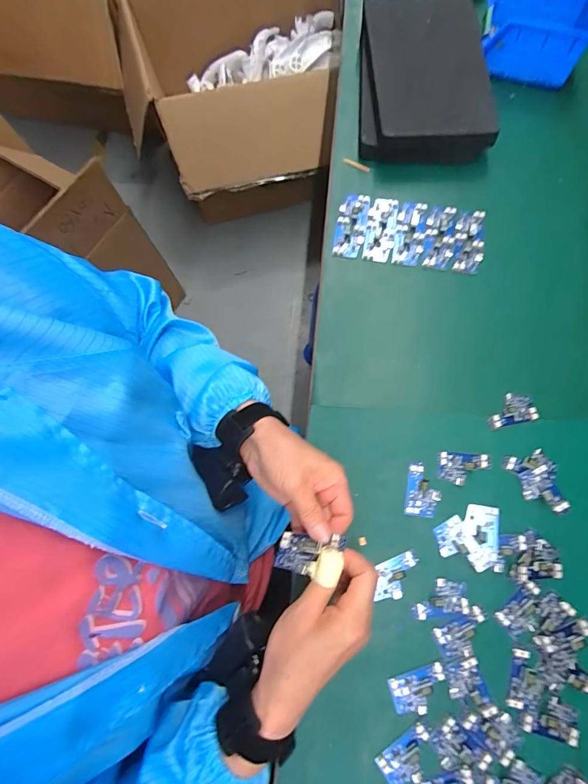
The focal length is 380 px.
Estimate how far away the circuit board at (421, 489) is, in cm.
41.0
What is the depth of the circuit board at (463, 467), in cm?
41.9
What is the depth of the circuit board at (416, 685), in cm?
36.8
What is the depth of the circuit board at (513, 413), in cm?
43.7
